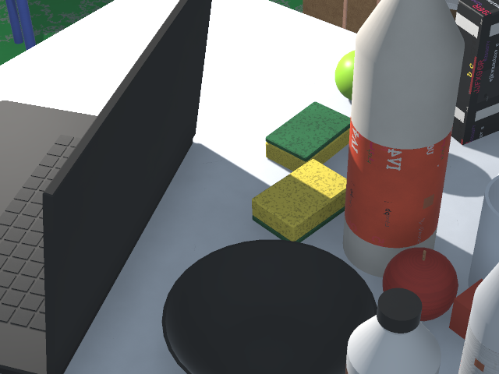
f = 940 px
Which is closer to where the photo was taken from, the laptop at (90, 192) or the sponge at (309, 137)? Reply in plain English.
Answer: Should be the laptop.
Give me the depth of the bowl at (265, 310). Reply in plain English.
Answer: Roughly 84.8cm.
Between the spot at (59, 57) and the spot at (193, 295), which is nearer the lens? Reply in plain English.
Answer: The spot at (193, 295) is closer to the camera.
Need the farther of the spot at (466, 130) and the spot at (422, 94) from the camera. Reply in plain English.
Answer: Looks like the spot at (466, 130).
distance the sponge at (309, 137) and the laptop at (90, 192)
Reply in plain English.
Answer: Just about 34.3cm.
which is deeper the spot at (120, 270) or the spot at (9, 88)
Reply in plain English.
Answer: Probably the spot at (9, 88).
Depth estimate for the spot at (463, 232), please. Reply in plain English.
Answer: Estimated at 92.7cm.
